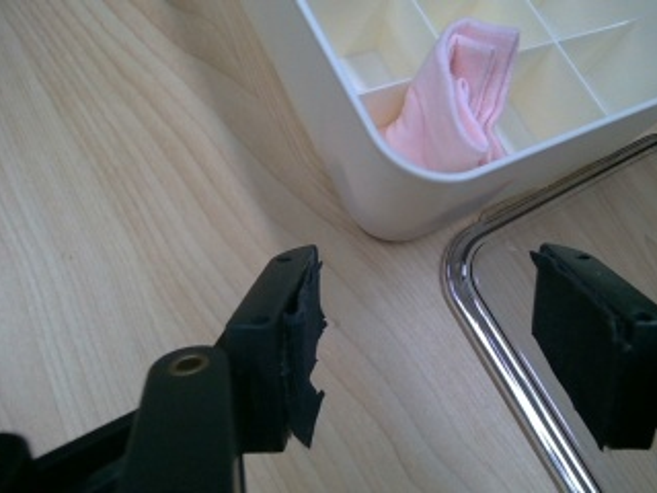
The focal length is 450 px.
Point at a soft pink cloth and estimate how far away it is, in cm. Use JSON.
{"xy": [440, 134], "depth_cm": 17.5}
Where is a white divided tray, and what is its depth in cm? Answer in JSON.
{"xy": [619, 56], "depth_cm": 25.6}
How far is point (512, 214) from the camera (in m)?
0.234
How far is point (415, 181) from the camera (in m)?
0.147
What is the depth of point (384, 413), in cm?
18.9
